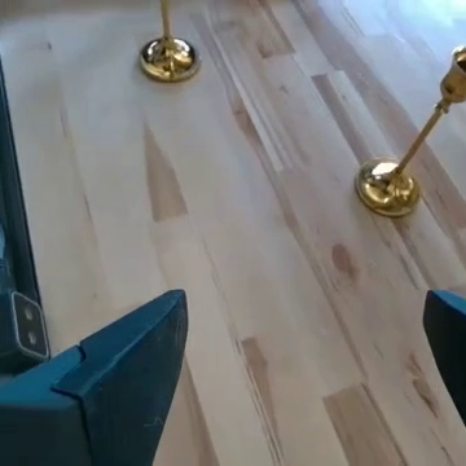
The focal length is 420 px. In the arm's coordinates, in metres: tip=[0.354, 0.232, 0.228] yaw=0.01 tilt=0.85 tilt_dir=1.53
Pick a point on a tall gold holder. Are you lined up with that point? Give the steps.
Tall gold holder: pixel (388, 192)
Spot straight below the gripper: (267, 405)
Gap right in the picture ≈ 0.115 m
Gap up in the picture ≈ 0.194 m
Picture right, in the arm's axes = (cos(yaw), sin(yaw)) = (cos(0.01), sin(0.01)) = (1.000, 0.010)
Picture up, in the arm's axes = (-sin(yaw), cos(yaw)) = (-0.010, 1.000)
Move = gap right × picture right + gap up × picture up = 0.115 × (1.000, 0.010) + 0.194 × (-0.010, 1.000) = (0.113, 0.195) m
New position = tip + move = (0.354, 0.232) + (0.113, 0.195) = (0.467, 0.427) m
Distance to move = √(0.113² + 0.195²) = 0.225 m
Lined up (within 0.02 m)? 0.225 ≥ 0.02, so no
